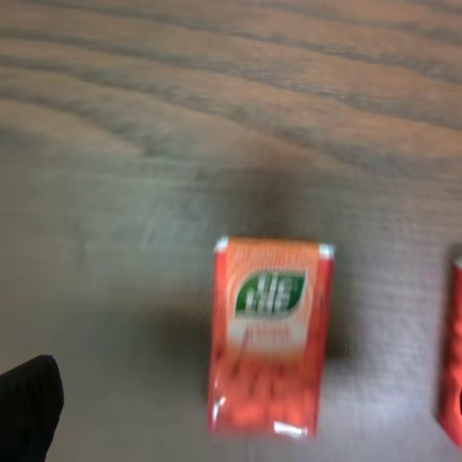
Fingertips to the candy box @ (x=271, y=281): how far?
0.038 m

